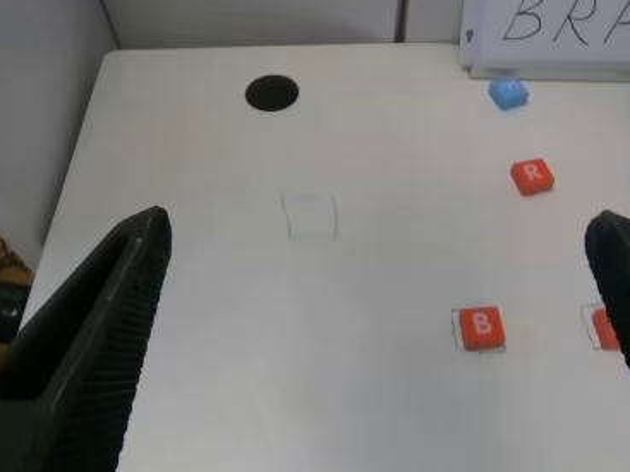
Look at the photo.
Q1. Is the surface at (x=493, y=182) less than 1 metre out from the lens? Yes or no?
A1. yes

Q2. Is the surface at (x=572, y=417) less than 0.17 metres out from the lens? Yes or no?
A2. no

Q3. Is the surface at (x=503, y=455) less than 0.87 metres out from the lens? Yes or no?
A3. yes

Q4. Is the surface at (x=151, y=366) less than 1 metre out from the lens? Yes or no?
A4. yes

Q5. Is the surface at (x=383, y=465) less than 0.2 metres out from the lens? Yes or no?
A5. no

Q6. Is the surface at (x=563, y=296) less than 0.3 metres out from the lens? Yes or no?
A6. no

